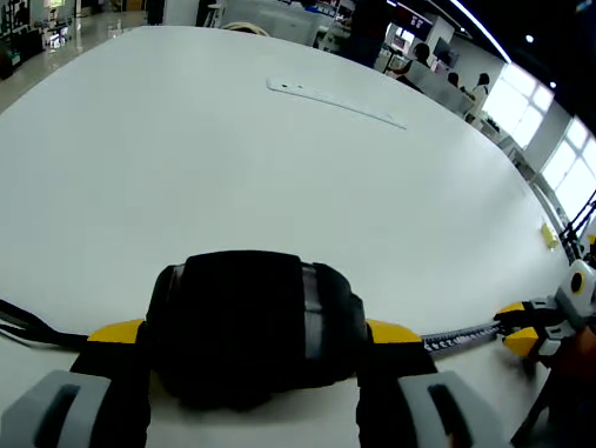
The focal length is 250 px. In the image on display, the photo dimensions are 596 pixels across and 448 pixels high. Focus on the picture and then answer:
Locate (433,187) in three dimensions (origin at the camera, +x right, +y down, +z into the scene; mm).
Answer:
(207, -52, 333)

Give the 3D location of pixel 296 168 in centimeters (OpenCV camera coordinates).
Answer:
(-0.1, -5.5, 24.2)

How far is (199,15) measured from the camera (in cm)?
302.8

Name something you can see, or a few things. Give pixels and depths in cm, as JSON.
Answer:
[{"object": "black tape measure", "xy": [253, 326], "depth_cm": 6.3}]

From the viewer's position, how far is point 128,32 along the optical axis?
478 mm

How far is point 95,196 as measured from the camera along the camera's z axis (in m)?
0.144

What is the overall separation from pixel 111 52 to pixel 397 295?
0.678 meters

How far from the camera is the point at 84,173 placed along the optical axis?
0.150 meters

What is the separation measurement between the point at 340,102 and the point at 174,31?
0.621m

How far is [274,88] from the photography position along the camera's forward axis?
14.21 inches

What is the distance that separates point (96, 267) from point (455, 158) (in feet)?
2.176

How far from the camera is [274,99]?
33.6 cm

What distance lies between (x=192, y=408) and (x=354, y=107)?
0.485 m

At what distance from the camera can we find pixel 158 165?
7.29 inches

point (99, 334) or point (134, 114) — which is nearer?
point (99, 334)

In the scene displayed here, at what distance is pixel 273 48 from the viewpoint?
0.584 m

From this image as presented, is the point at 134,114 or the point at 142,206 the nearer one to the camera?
the point at 142,206

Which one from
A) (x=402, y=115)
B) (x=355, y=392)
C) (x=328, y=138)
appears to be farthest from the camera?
(x=402, y=115)
